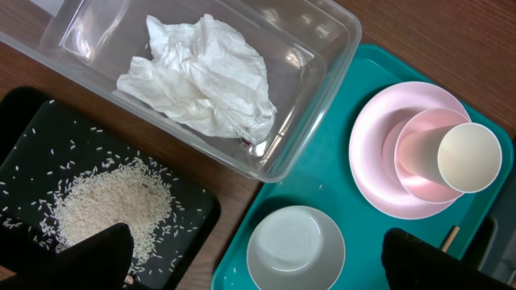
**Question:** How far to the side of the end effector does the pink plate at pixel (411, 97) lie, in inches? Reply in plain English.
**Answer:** The lateral offset of the pink plate at pixel (411, 97) from the gripper fingertips is 8.4 inches to the right.

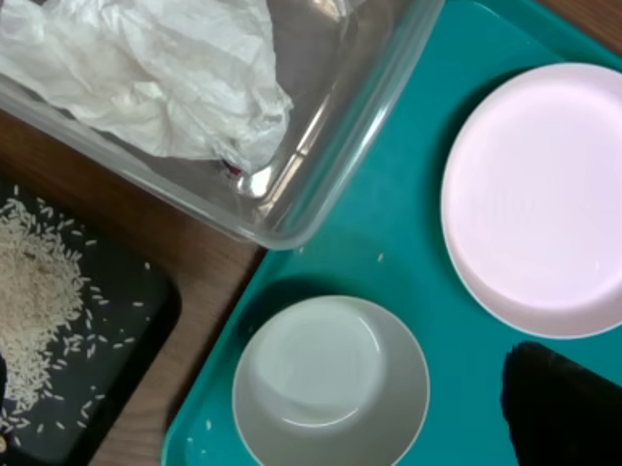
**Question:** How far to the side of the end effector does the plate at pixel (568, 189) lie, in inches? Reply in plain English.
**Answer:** The lateral offset of the plate at pixel (568, 189) from the gripper fingertips is 8.8 inches to the right.

